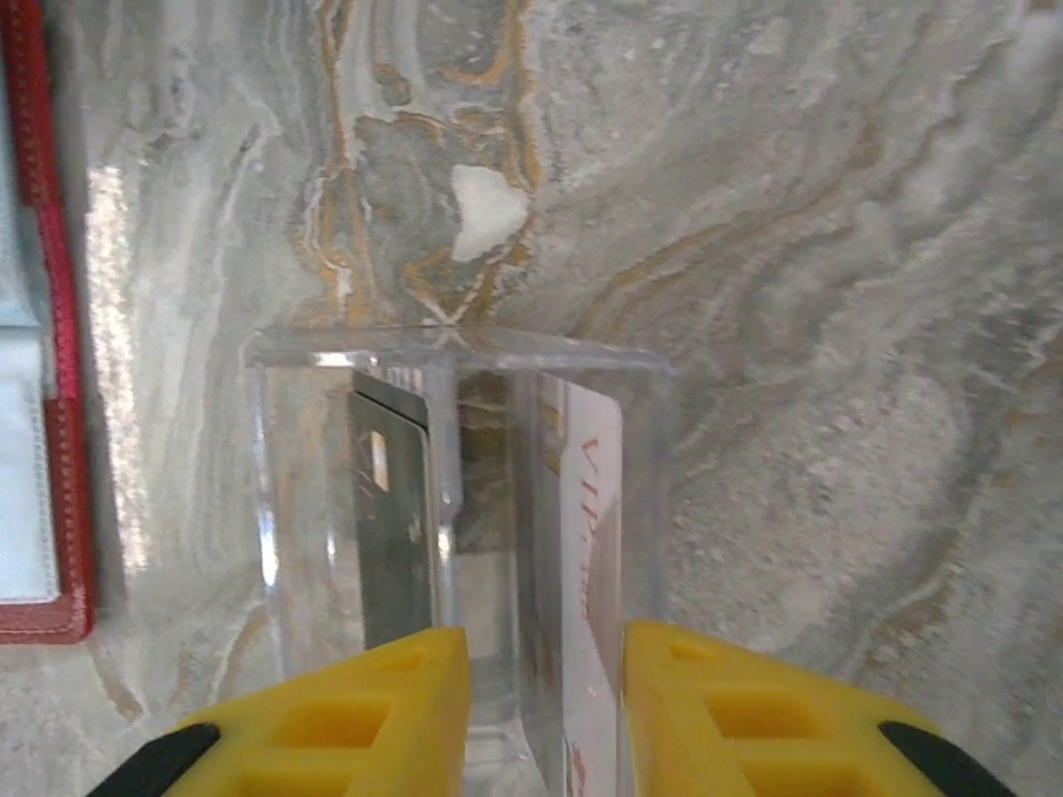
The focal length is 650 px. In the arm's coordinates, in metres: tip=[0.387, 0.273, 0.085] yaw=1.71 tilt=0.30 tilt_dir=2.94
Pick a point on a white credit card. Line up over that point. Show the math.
White credit card: pixel (27, 543)
Where the gripper would land: (511, 509)
Gap right in the picture ≈ -0.115 m
Gap up in the picture ≈ -0.006 m
Picture right, in the arm's axes = (cos(yaw), sin(yaw)) = (cos(1.71), sin(1.71)) = (-0.139, 0.990)
Picture up, in the arm's axes = (-sin(yaw), cos(yaw)) = (-0.990, -0.139)
Move = gap right × picture right + gap up × picture up = -0.115 × (-0.139, 0.990) + (-0.006) × (-0.990, -0.139) = (0.022, -0.113) m
Goal = tip + move = (0.387, 0.273) + (0.022, -0.113) = (0.409, 0.160) m
Distance to move = √(0.022² + (-0.113)²) = 0.115 m
Already lined up (within 0.02 m)? 0.115 ≥ 0.02, so no
